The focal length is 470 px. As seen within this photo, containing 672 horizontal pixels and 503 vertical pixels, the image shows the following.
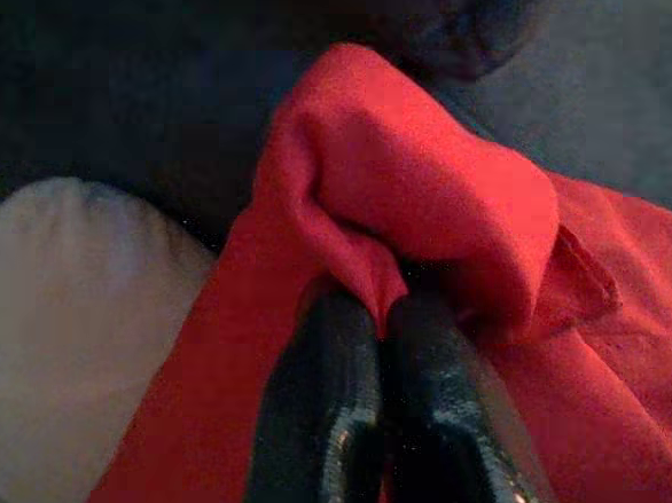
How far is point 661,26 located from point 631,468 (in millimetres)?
244

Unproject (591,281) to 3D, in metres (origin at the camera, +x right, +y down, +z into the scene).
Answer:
(0.052, 0.006, 0.093)

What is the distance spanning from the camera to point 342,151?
0.077 metres

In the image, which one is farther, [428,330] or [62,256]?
[62,256]

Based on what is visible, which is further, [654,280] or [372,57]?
[654,280]

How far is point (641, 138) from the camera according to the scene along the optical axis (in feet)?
0.697

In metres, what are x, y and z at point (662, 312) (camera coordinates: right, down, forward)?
(0.083, 0.015, 0.116)

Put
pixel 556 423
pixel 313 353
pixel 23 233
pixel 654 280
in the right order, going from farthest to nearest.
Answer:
pixel 23 233 → pixel 654 280 → pixel 556 423 → pixel 313 353

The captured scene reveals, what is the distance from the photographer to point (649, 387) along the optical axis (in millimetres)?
103

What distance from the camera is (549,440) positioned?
85 millimetres

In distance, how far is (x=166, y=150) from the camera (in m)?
0.224

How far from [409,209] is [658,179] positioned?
19.6 centimetres

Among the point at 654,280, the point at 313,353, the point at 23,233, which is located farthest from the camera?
the point at 23,233

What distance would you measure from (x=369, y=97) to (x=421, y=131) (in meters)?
0.011

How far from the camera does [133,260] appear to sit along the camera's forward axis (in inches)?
9.54

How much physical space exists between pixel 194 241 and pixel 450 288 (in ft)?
0.678

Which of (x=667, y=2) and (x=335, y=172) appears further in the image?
(x=667, y=2)

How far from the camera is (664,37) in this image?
9.12 inches

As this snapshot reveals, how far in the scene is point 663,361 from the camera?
0.349 ft

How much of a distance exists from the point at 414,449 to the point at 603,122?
202 mm

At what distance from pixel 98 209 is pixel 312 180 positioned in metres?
0.204

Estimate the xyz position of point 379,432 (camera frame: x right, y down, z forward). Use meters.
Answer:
(0.006, 0.023, 0.059)

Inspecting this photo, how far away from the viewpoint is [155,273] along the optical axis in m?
0.245
